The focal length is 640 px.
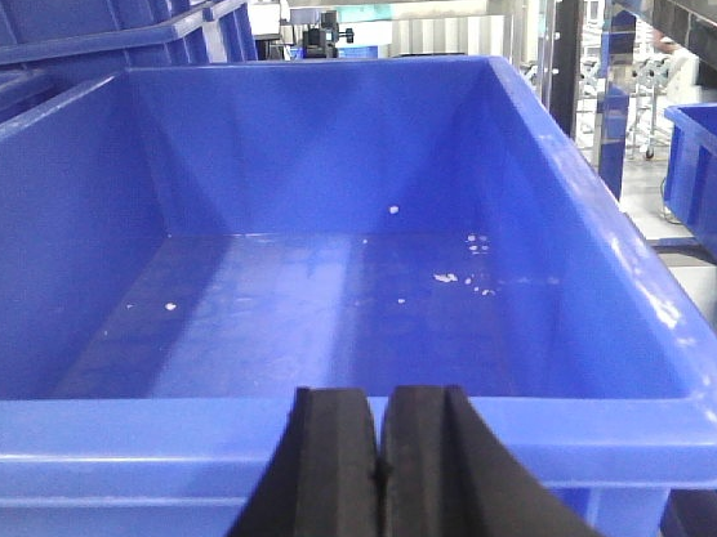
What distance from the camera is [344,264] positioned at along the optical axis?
57.8 cm

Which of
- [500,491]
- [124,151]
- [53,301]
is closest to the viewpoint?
[500,491]

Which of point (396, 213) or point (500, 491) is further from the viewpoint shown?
point (396, 213)

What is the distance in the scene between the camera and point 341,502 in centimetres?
8.2

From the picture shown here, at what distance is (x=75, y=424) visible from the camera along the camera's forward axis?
16.8cm

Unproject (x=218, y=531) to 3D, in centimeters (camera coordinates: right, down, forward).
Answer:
(-4.0, 7.6, 18.8)

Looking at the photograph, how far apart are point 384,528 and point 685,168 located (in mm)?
1057

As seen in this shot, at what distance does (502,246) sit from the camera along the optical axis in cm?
48.8

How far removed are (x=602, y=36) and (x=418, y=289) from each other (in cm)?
57.2

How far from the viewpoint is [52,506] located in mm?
168

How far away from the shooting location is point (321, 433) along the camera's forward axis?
9.6cm

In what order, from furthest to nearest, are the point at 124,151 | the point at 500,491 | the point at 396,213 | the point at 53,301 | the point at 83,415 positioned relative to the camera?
the point at 396,213
the point at 124,151
the point at 53,301
the point at 83,415
the point at 500,491

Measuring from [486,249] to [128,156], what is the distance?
33.0 cm

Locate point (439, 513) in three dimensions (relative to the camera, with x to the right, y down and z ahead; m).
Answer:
(0.010, 0.031, 0.082)

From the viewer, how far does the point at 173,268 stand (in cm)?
59.0

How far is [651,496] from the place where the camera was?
170mm

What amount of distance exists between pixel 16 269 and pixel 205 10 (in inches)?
14.71

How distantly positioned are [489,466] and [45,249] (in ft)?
1.394

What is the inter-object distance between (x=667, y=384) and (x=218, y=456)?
0.128 m

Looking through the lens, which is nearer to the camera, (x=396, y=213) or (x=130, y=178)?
(x=130, y=178)

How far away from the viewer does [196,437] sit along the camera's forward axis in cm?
16.2

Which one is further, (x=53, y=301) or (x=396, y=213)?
(x=396, y=213)

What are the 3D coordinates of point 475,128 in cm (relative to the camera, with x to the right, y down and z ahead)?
(10.7, -12.9, 57.9)
